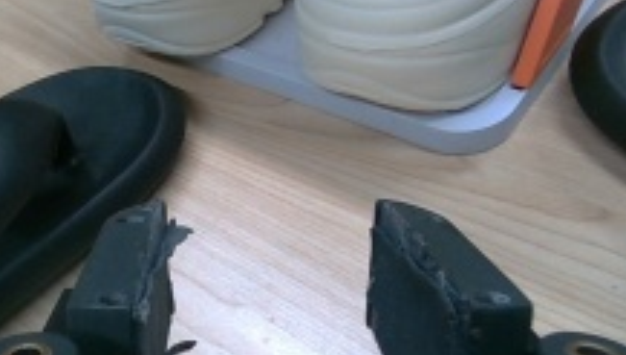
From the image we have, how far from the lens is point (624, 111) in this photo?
228 millimetres

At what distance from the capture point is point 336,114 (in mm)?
274

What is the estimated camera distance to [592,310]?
0.20 m

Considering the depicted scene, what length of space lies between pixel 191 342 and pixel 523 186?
0.428 feet

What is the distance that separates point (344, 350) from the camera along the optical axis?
204 millimetres

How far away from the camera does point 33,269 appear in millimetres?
221

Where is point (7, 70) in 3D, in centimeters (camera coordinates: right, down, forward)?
(-17.4, -6.1, 34.0)

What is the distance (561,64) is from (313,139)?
104mm

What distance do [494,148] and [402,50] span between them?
5.7 centimetres

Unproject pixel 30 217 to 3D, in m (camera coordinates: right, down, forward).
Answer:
(-0.111, 0.015, 0.232)

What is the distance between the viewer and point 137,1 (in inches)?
10.59

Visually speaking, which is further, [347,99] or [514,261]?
[347,99]

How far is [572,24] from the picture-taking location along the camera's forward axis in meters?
0.27

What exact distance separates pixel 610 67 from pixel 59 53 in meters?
0.27

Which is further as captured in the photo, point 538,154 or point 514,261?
point 538,154

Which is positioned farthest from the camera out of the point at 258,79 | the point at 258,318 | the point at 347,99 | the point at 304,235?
the point at 258,79

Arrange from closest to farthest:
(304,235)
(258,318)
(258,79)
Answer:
1. (258,318)
2. (304,235)
3. (258,79)

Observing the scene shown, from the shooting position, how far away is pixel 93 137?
0.26 m

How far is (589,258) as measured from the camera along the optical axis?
0.705 feet

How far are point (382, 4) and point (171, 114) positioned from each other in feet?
0.33

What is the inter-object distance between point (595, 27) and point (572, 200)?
68mm

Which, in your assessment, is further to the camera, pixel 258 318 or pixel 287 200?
pixel 287 200

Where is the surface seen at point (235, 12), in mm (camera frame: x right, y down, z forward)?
(-36, -74, 287)
